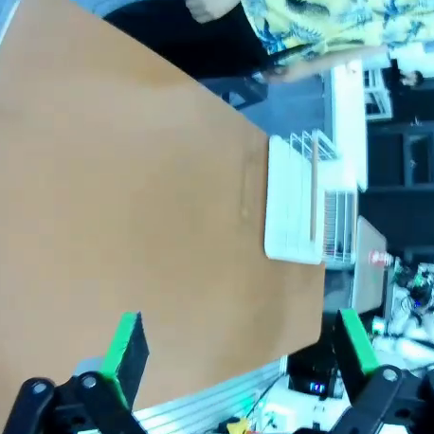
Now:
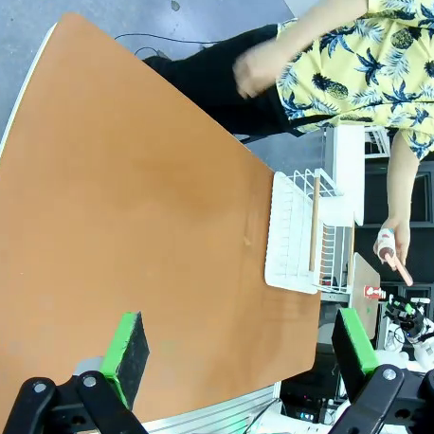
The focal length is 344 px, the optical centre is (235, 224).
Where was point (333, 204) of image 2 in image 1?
[333, 168]
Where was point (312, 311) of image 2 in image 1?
[316, 281]
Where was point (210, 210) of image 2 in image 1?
[203, 183]
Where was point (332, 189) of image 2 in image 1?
[332, 152]
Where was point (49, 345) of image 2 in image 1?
[37, 340]
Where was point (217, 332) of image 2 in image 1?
[217, 310]
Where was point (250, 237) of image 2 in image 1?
[248, 208]
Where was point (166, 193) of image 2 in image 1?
[152, 169]
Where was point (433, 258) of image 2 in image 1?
out of view
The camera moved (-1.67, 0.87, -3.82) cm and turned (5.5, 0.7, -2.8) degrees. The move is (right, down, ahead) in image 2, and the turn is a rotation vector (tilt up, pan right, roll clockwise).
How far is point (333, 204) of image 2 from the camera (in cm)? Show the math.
In image 1: (333, 168)
Lens distortion: small
Corrected for the turn = (333, 168) rotated by (-5.5, -0.7, 2.8) degrees = (329, 206)
Shift in x = 329 - 333 = -4 px, too small to triangulate
Depth ≈ 109.4 cm
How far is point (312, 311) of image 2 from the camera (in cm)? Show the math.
In image 1: (316, 281)
Lens distortion: small
Corrected for the turn = (316, 281) rotated by (-5.5, -0.7, 2.8) degrees = (310, 319)
Shift in y = 319 - 311 = 8 px, too small to triangulate
Depth ≈ 120.4 cm
